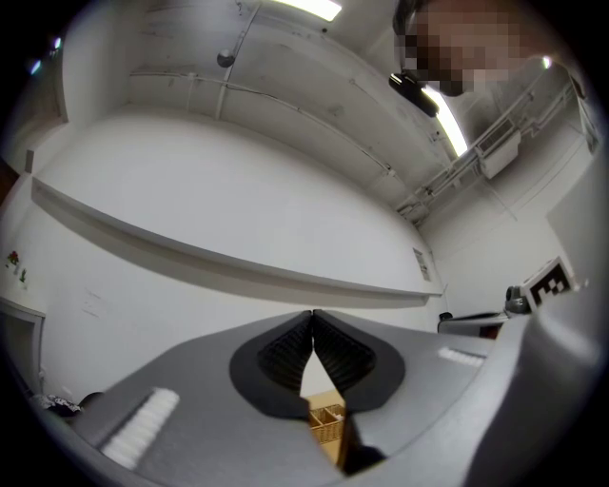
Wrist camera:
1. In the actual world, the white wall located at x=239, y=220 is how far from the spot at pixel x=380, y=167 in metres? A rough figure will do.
~2.0 m
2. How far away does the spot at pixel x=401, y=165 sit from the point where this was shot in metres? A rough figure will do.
~1.9 m
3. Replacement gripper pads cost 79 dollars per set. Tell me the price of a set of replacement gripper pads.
A set of replacement gripper pads costs 79 dollars.
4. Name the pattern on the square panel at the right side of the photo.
Black and white blocky squares
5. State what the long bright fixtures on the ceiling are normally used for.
They are used to light up the room.
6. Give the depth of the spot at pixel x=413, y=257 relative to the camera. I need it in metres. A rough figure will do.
~1.9 m
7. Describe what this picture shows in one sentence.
A fisheye view looks past a grey gripper with black ridged fingers into a white room with pipes and bright lights on the ceiling, with part of a person at the top right.
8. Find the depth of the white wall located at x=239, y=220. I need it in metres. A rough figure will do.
~0.8 m
